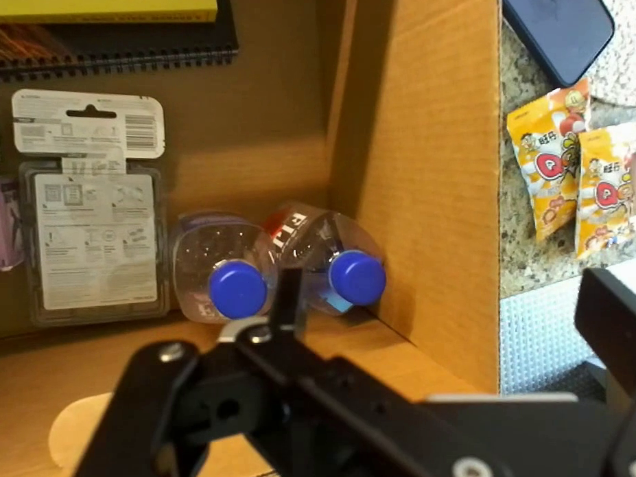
Checking: how far is the phone located at (560, 33) from my camera right now? I need it in cm. Return JSON. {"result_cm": 37.5}
Let me know the depth of the blister pack located at (97, 233). I need it in cm. Return JSON. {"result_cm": 39.9}
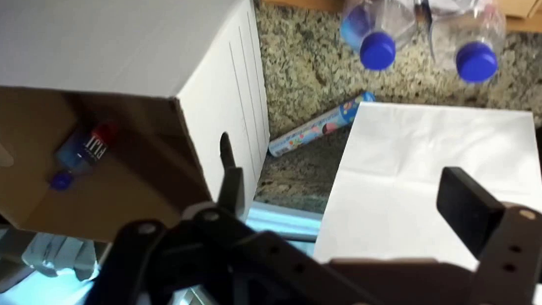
Checking: how far is the white cardboard carton located at (106, 37) from my camera right now? I need it in cm. Return JSON. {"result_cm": 42.3}
Let me know the depth of the point at (212, 126). I need it in cm. Return JSON. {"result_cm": 41.8}
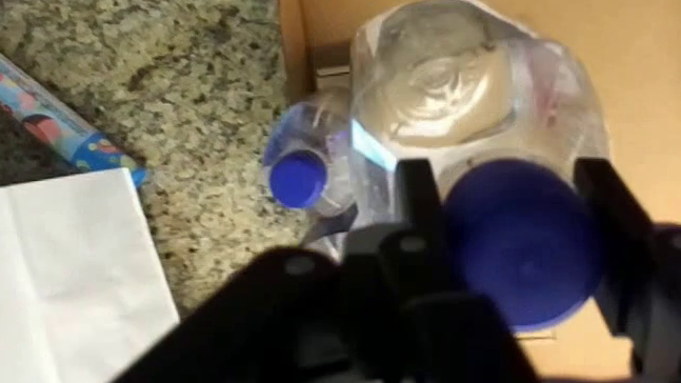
Checking: how far is the counter located at (207, 66) from my camera right now? I need it in cm. Return JSON. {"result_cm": 63.1}
Let me know the depth of the point at (623, 146). I need it in cm. Return JSON. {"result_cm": 58.5}
